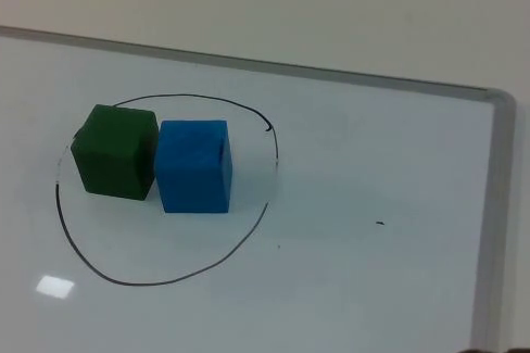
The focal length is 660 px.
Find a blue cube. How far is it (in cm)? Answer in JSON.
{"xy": [193, 169], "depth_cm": 45.7}
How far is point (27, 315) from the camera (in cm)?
45.0
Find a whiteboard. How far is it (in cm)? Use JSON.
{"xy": [306, 349], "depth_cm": 41.8}
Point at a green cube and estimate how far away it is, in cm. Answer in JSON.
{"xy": [113, 148], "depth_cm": 47.9}
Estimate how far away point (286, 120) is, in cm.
56.2
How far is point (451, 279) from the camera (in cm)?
44.5
